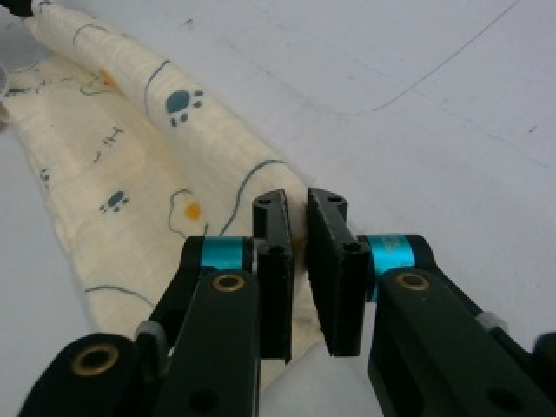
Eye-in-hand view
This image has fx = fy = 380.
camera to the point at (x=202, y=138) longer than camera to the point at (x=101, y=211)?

No

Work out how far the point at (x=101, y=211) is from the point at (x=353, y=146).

0.135 meters

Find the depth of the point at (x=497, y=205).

0.151 meters

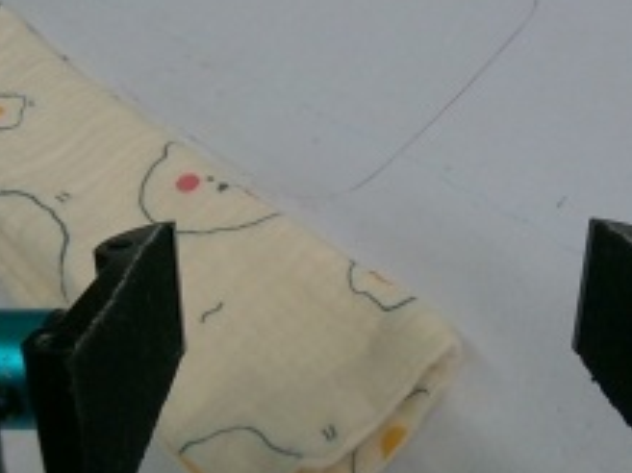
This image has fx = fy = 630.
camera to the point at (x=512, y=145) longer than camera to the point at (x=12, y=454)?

Yes

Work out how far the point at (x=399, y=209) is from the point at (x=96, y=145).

0.108 meters

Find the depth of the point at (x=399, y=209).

0.205 meters

